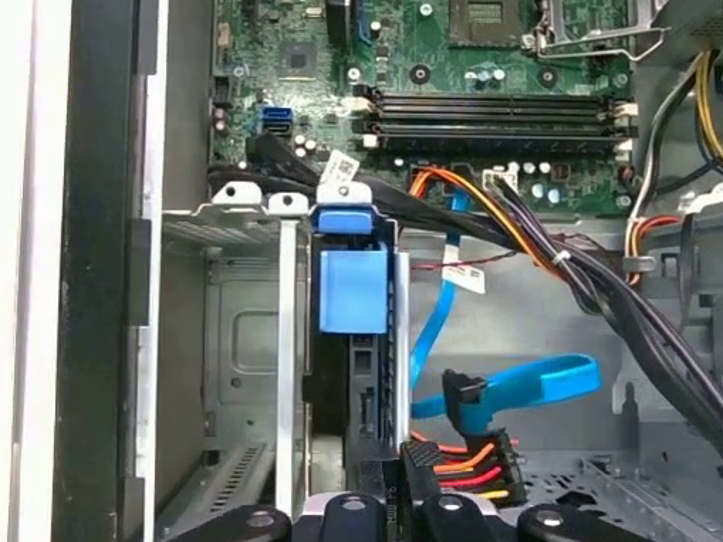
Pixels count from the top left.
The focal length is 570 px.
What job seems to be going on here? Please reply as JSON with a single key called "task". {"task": "working on a drive bay inside an open computer case"}
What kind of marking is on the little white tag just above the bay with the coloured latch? A black square code, like a QR code
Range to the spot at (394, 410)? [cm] 18.9 cm.
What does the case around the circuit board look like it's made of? Grey sheet metal
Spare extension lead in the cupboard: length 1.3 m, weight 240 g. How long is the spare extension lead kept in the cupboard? The spare extension lead is 1.3 m long.
